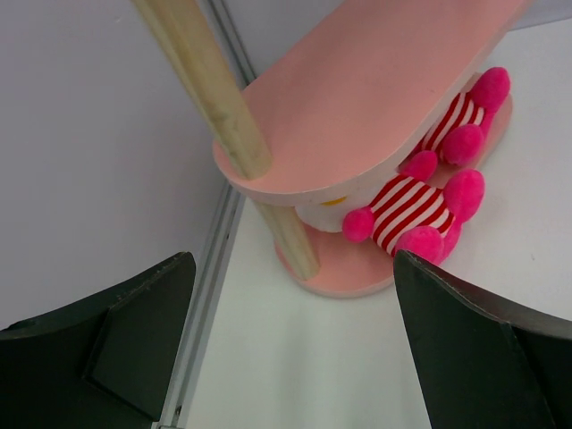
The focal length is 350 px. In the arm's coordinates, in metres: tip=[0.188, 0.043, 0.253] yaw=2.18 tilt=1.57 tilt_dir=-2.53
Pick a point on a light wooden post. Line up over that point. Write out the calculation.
Light wooden post: pixel (177, 22)
Going straight down, the gripper lands at: (370, 393)
Gap right in the picture ≈ -0.038 m
Gap up in the picture ≈ 0.100 m
Picture right, in the arm's axes = (cos(yaw), sin(yaw)) = (cos(2.18), sin(2.18)) = (-0.572, 0.820)
Picture up, in the arm's axes = (-sin(yaw), cos(yaw)) = (-0.820, -0.572)
Move = gap right × picture right + gap up × picture up = -0.038 × (-0.572, 0.820) + 0.100 × (-0.820, -0.572) = (-0.060, -0.088) m
Goal = tip + move = (0.188, 0.043) + (-0.060, -0.088) = (0.128, -0.045) m
Length of the move = √((-0.060)² + (-0.088)²) = 0.107 m
Already lined up (within 0.02 m)? 0.107 ≥ 0.02, so no
